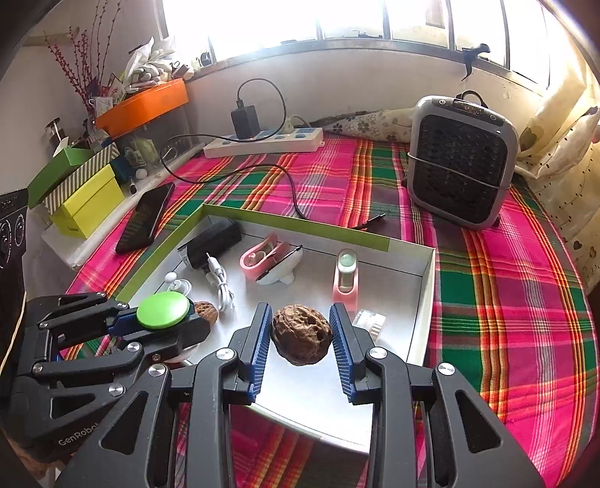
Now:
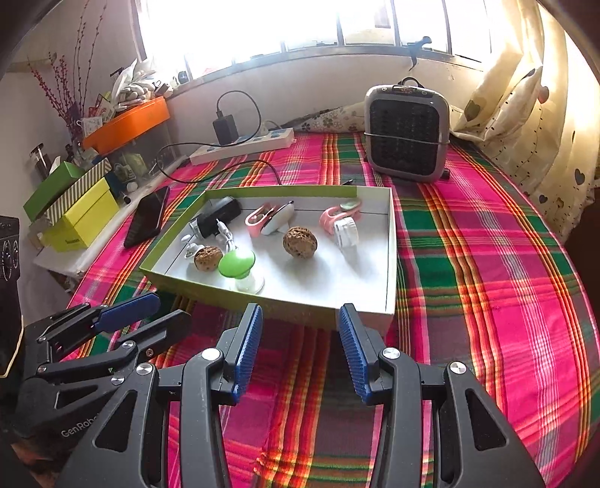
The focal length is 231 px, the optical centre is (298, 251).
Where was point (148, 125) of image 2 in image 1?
[162, 109]
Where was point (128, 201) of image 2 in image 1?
[133, 191]
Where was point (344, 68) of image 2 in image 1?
[388, 66]
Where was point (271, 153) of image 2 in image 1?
[293, 156]
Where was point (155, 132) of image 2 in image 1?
[171, 116]
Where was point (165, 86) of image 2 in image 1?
[185, 68]
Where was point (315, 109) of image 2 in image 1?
[351, 109]
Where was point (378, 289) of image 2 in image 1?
hidden
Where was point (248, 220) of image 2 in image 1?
[244, 260]
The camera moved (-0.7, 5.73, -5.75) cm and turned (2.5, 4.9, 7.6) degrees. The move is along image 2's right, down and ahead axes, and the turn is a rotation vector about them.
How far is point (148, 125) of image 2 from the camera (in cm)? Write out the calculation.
Same point in image 1: (162, 109)
Lens distortion: too large to triangulate
Depth ≈ 43.7 cm
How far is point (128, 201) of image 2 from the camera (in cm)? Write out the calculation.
Same point in image 1: (133, 191)
Lens distortion: too large to triangulate
Depth ≈ 44.8 cm
